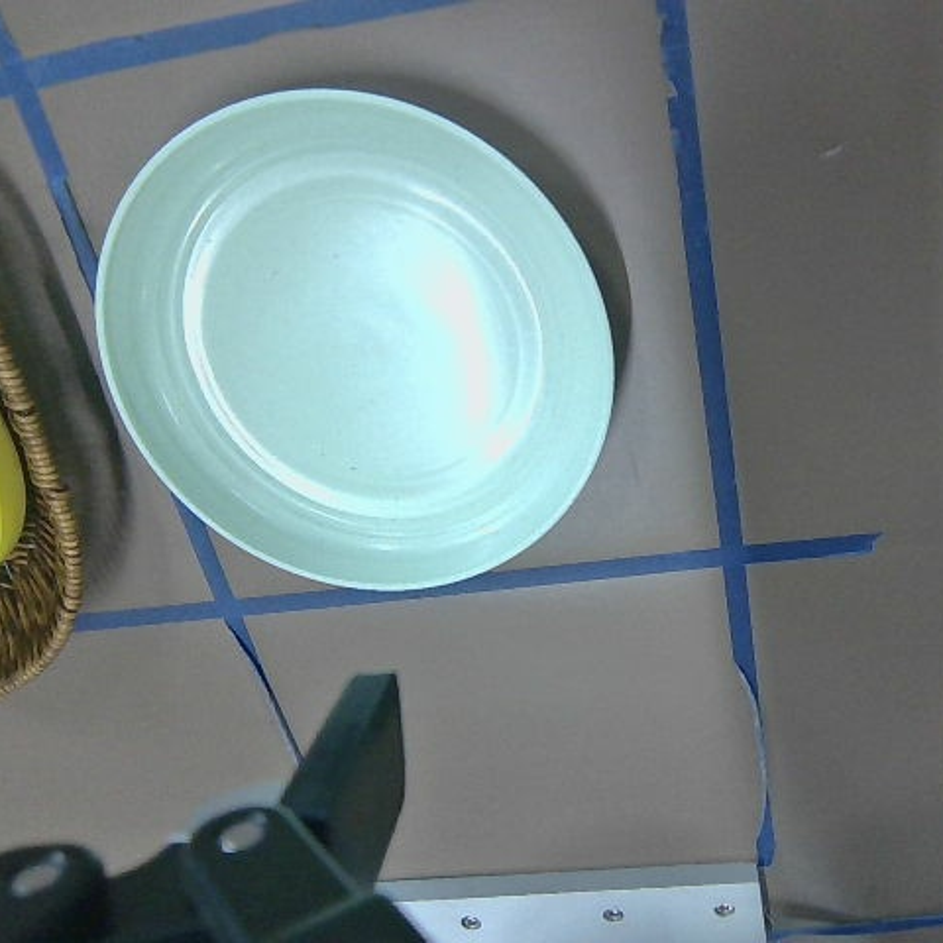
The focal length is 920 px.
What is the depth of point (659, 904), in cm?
49.3
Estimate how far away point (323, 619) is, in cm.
43.3
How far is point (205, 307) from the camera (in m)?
0.358
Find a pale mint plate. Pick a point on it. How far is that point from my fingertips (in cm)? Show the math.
Where the fingertips would meet: pixel (674, 692), depth: about 15.9 cm
Pale mint plate: pixel (354, 334), depth: about 36.0 cm
Forward = object depth - fingertip depth = 36.0 - 15.9 = 20.1 cm
Right of the fingertips: about -11.1 cm
Down from the fingertips: about -9.1 cm
Total distance = sqrt(forward^2 + right^2 + down^2) = sqrt(20.1^2 + (-11.1)^2 + (-9.1)^2) = 24.7 cm
